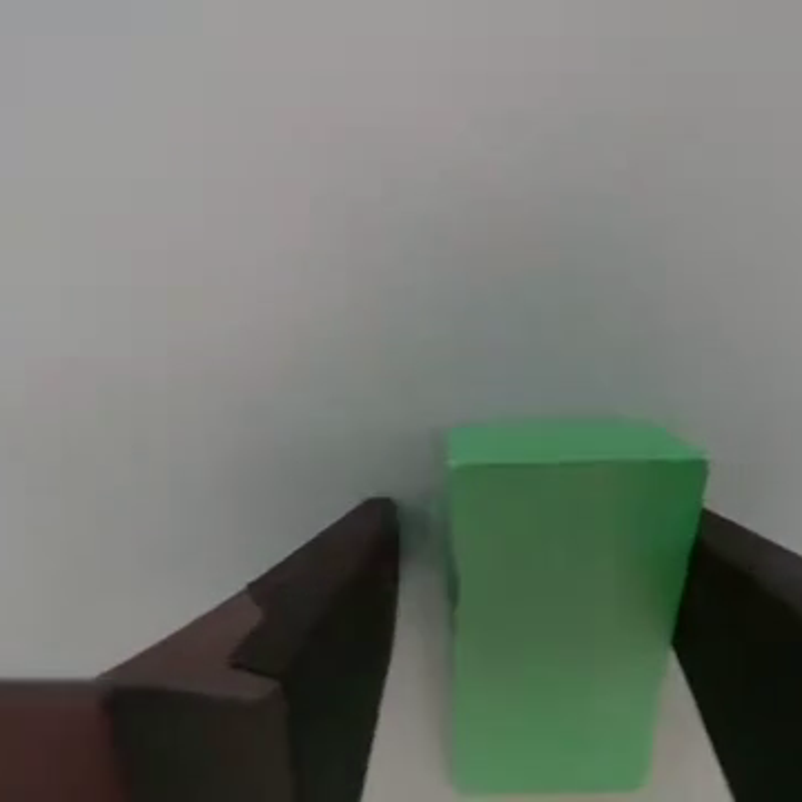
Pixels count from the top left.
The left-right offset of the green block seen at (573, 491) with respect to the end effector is 0.4 cm to the right.
